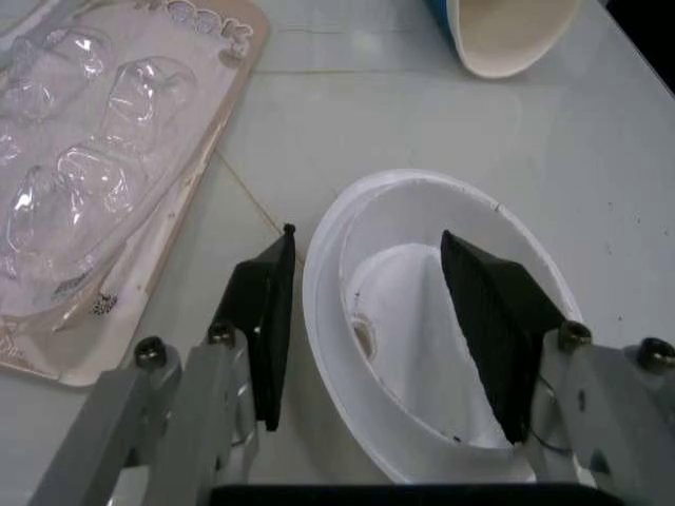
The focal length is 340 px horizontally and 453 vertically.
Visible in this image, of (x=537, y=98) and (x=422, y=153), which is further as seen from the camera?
(x=537, y=98)

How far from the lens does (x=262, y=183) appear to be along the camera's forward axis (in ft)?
0.490

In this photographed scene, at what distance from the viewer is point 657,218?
172 millimetres

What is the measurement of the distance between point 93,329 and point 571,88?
0.917ft

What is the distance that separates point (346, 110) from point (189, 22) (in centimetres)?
10.5

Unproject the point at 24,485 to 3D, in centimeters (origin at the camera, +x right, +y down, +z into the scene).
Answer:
(-8.2, 4.5, 8.9)

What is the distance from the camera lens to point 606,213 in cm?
16.9

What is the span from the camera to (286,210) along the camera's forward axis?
145mm

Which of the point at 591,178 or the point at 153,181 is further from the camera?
the point at 591,178

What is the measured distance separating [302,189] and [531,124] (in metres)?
0.141

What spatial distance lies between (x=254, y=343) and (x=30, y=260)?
0.093 metres

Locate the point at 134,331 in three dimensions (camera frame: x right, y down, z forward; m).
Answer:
(-0.066, 0.019, 0.112)

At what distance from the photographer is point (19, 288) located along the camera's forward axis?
0.371ft

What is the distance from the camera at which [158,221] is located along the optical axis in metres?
0.133

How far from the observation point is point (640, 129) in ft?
0.688

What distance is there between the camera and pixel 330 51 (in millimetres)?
207

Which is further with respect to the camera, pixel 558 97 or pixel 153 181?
pixel 558 97
